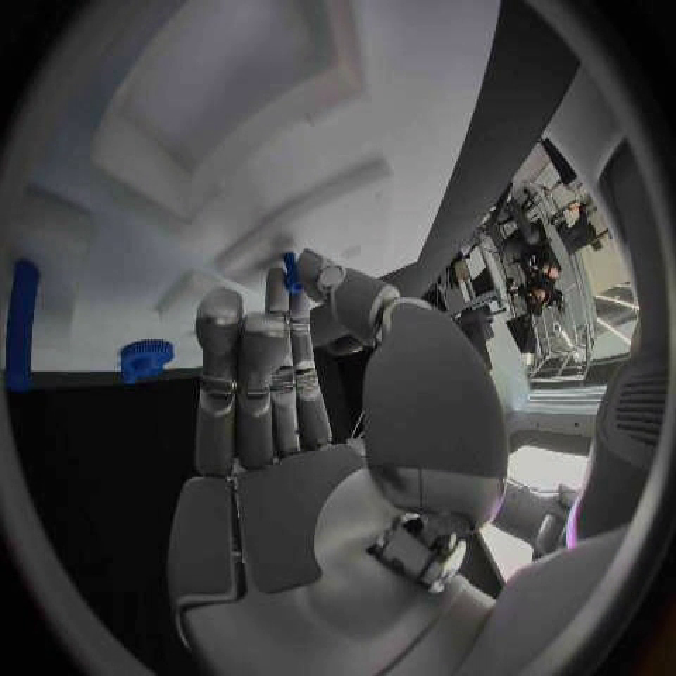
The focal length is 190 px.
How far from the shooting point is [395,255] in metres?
0.19

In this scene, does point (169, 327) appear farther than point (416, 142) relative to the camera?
Yes

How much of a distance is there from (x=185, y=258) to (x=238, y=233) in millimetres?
35

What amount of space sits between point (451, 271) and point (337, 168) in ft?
4.29

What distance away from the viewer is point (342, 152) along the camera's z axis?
69 mm

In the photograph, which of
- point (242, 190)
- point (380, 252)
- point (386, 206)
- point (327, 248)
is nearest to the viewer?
point (242, 190)

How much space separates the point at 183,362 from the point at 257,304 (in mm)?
186

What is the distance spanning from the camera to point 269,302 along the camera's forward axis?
0.11 metres

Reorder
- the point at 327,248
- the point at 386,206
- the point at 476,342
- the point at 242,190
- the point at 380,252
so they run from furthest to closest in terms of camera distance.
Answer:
the point at 476,342 → the point at 380,252 → the point at 327,248 → the point at 386,206 → the point at 242,190

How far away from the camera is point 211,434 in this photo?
0.07 metres

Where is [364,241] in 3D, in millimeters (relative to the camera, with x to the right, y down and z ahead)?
(24, -60, 139)

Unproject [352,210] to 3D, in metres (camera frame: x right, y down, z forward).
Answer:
(0.011, -0.058, 0.099)

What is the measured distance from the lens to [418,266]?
258mm

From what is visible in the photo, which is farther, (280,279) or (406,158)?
(280,279)

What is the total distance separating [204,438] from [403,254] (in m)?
0.21

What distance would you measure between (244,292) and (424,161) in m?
0.15

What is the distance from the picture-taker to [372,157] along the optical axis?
75 millimetres

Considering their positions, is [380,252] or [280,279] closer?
[280,279]

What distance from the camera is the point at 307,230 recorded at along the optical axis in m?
0.10

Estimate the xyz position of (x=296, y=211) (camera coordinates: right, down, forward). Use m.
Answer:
(-0.019, -0.052, 0.089)

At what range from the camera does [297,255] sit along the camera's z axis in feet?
0.41

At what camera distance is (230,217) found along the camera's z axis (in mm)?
79

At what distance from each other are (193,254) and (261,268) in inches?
1.80
